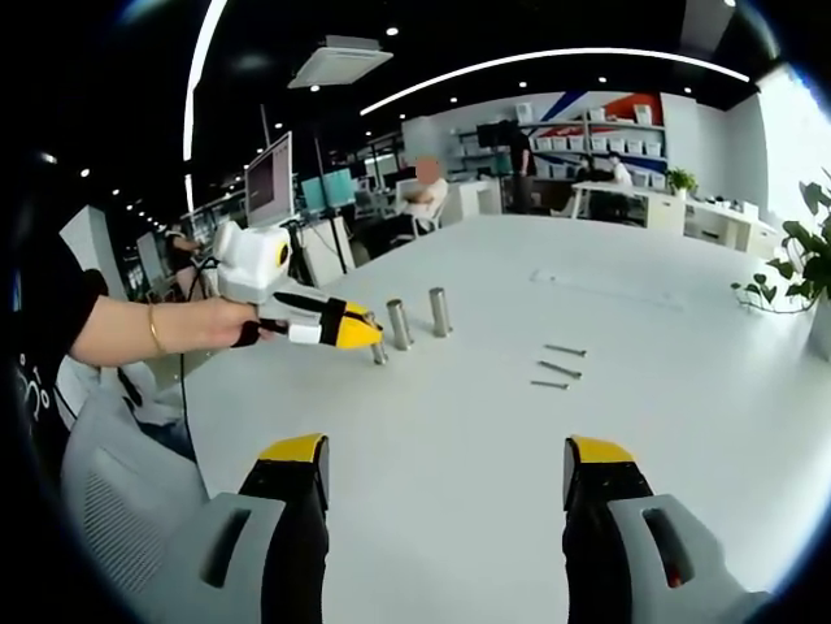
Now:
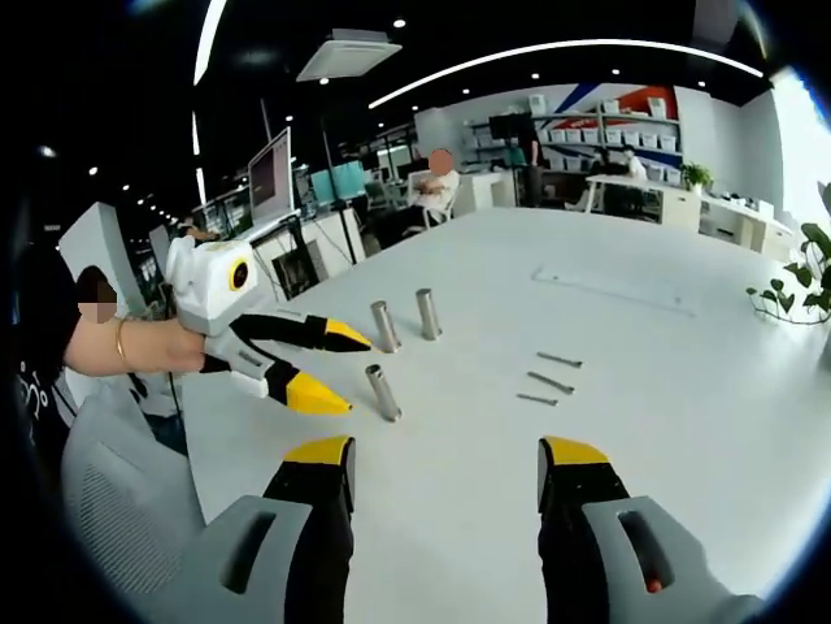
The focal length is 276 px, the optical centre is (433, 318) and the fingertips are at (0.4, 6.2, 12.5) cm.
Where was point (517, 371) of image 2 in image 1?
[527, 361]
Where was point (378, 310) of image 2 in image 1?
[394, 308]
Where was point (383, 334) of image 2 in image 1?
[397, 332]
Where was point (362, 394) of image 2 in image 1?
[377, 387]
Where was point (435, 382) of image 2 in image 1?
[450, 375]
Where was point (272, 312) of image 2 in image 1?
[299, 292]
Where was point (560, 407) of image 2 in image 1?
[571, 390]
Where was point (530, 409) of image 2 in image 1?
[541, 393]
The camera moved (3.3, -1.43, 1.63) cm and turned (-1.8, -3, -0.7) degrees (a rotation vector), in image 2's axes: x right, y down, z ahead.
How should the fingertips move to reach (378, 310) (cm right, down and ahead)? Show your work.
Match in image 1: (394, 308)
Lens distortion: small
With the camera's turn undone = (394, 308) rotated by (1.8, 3, 0.7) degrees = (409, 299)
Disparity in x = 409 - 378 = 31 px
Pixels from centre = 409 - 433 = -24 px
Depth = (focal length * move right - pixels from centre * move ahead) / disparity = (276 * 3.3 - (-24) * 1.63) / 31 = (910.8 - (-39.12)) / 31 = 949.92 / 31 = 30.6 cm
Right of the camera = (x - centre x) * depth / focal length = (378 - 433) * 30.6 / 276 = -6.1 cm
Down from the camera = (y - centre y) * depth / focal length = (310 - 318) * 30.6 / 276 = -0.9 cm
From the fingertips = (right, down, depth) - fingertips = (-6.1, -0.9, 30.6) - (0.4, 6.2, 12.5) = (-6.5, -7.1, 18.1) cm
Would the fingertips close on that exact spot? no
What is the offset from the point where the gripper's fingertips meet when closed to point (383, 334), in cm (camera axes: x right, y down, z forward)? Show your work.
Match in image 1: (397, 332)
Lens distortion: small
With the camera's turn undone = (397, 332) rotated by (1.8, 3, 0.7) degrees = (412, 323)
Disparity in x = 412 - 383 = 29 px
Pixels from centre = 412 - 433 = -21 px
Depth = (focal length * move right - pixels from centre * move ahead) / disparity = (276 * 3.3 - (-21) * 1.63) / 29 = (910.8 - (-34.23)) / 29 = 945.03 / 29 = 32.6 cm
Right of the camera = (x - centre x) * depth / focal length = (383 - 433) * 32.6 / 276 = -5.9 cm
Down from the camera = (y - centre y) * depth / focal length = (334 - 318) * 32.6 / 276 = 1.9 cm
From the fingertips = (right, down, depth) - fingertips = (-5.9, 1.9, 32.6) - (0.4, 6.2, 12.5) = (-6.3, -4.3, 20.1) cm
Would the fingertips close on that exact spot? no
